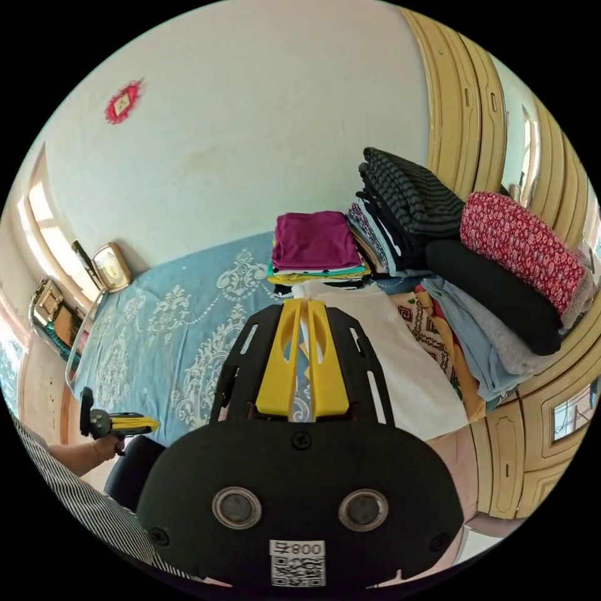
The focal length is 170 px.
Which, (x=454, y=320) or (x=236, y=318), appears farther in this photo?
(x=236, y=318)

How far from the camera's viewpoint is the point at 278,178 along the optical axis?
0.753 meters

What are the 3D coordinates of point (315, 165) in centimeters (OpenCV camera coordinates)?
(6.7, -70.4, 71.8)

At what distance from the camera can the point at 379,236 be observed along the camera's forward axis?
60.8cm

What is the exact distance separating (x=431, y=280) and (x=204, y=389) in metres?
0.814

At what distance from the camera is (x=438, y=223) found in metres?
0.410

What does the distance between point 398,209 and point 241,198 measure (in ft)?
2.538

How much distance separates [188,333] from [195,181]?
773 mm

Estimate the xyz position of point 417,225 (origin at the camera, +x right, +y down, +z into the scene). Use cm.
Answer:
(32.4, -22.5, 40.2)

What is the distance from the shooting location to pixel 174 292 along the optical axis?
2.580ft

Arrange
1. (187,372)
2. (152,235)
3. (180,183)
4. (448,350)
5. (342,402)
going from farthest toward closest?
(152,235) > (180,183) > (187,372) > (448,350) > (342,402)

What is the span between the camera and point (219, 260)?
87.6 centimetres

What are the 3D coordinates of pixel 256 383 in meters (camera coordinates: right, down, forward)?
(-0.018, 0.032, 0.066)

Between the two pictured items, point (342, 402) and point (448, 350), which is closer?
point (342, 402)

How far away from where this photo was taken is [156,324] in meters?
0.666

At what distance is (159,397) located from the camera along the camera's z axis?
0.450 metres

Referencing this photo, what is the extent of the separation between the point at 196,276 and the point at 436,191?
3.866 ft

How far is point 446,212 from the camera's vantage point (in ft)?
1.408

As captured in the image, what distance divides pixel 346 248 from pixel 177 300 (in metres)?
0.814

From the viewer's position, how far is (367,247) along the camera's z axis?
2.189ft

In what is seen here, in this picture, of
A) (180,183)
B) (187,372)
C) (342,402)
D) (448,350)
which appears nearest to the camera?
(342,402)

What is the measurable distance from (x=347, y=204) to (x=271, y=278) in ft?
2.204

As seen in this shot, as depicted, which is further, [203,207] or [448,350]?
[203,207]
